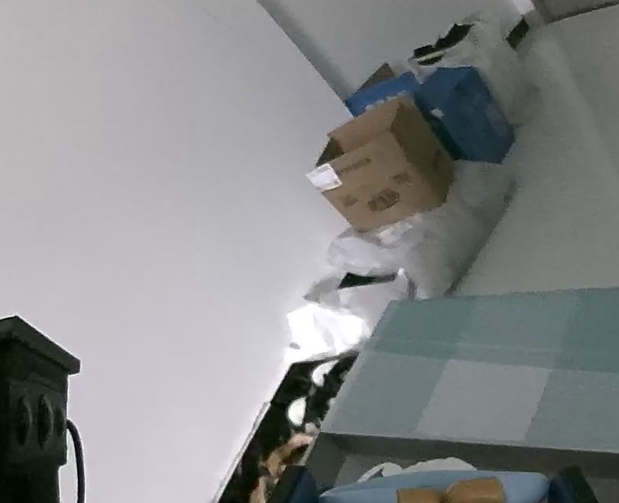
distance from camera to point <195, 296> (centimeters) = 105.0
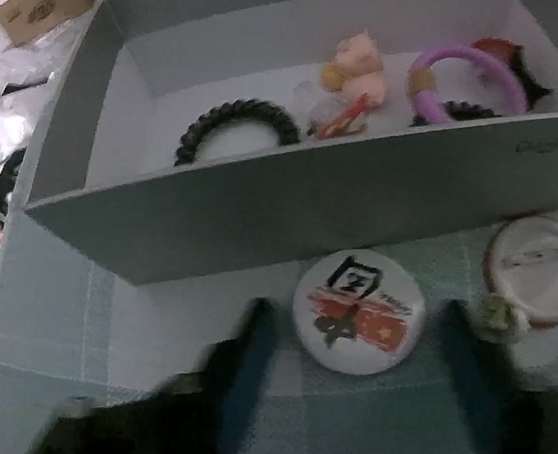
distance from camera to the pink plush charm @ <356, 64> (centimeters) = 14.3
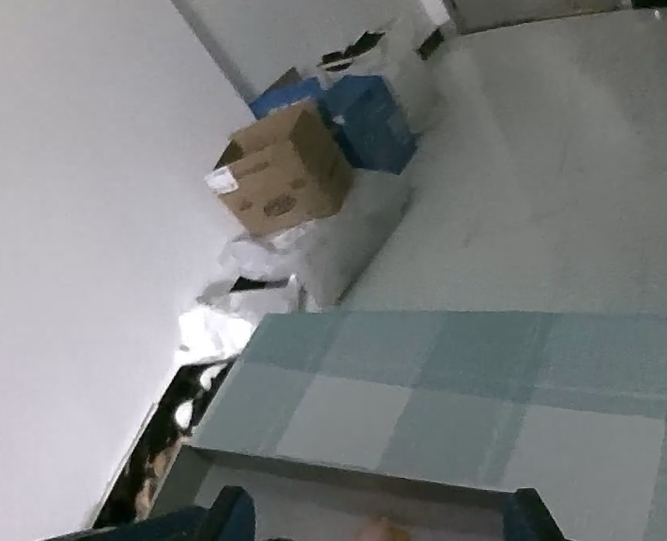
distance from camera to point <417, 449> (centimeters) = 23.5
